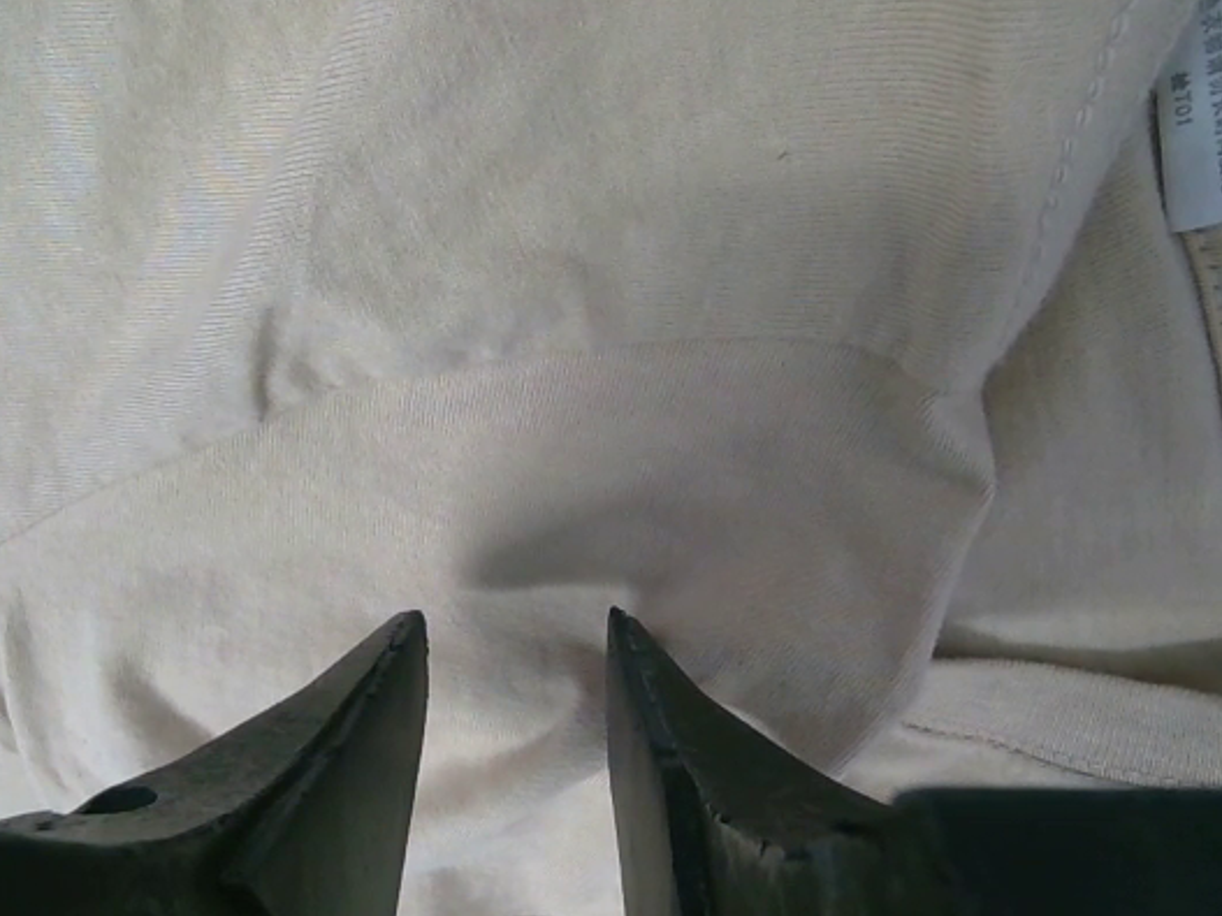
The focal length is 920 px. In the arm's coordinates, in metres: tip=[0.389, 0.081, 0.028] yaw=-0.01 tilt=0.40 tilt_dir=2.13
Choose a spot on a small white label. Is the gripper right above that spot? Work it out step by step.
Small white label: pixel (1209, 96)
Going straight down, the gripper lands at: (523, 609)
Offset right in the picture ≈ 0.081 m
Offset up in the picture ≈ 0.080 m
Picture right, in the arm's axes = (cos(yaw), sin(yaw)) = (cos(-0.01), sin(-0.01)) = (1.000, -0.010)
Picture up, in the arm's axes = (-sin(yaw), cos(yaw)) = (0.010, 1.000)
Move = offset right * picture right + offset up * picture up = 0.081 * (1.000, -0.010) + 0.080 * (0.010, 1.000) = (0.082, 0.079) m
Target = tip + move = (0.389, 0.081) + (0.082, 0.079) = (0.471, 0.160) m
Distance to move = sqrt(0.082^2 + 0.079^2) = 0.114 m
Lined up (within 0.02 m)? 0.114 >= 0.02, so no
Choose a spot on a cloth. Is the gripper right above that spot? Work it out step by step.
Cloth: pixel (244, 316)
Going straight down, the gripper lands at: (523, 609)
Offset right in the picture ≈ -0.047 m
Offset up in the picture ≈ 0.046 m
Picture right, in the arm's axes = (cos(yaw), sin(yaw)) = (cos(-0.01), sin(-0.01)) = (1.000, -0.010)
Picture up, in the arm's axes = (-sin(yaw), cos(yaw)) = (0.010, 1.000)
Move = offset right * picture right + offset up * picture up = -0.047 * (1.000, -0.010) + 0.046 * (0.010, 1.000) = (-0.047, 0.046) m
Target = tip + move = (0.389, 0.081) + (-0.047, 0.046) = (0.342, 0.127) m
Distance to move = sqrt((-0.047)^2 + 0.046^2) = 0.066 m
Lined up (within 0.02 m)? 0.066 >= 0.02, so no
